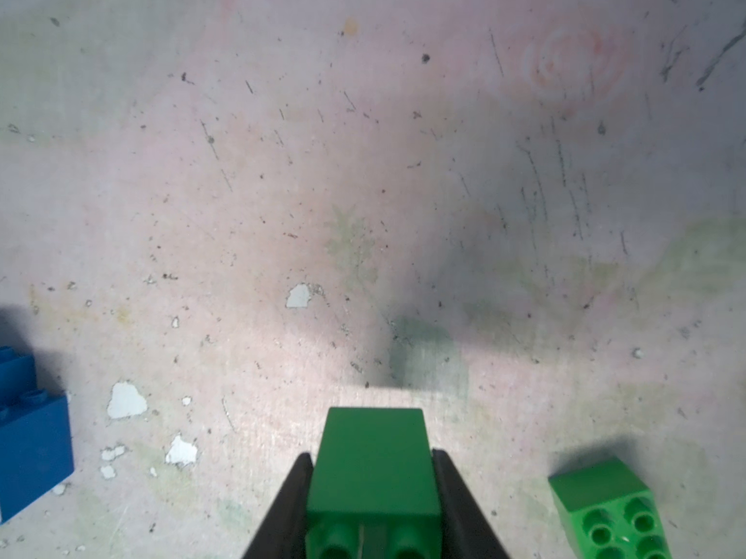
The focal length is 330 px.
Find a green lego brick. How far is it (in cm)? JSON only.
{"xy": [375, 503], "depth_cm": 7.0}
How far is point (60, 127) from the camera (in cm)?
15.0
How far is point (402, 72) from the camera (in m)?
0.13
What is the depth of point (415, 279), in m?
0.14
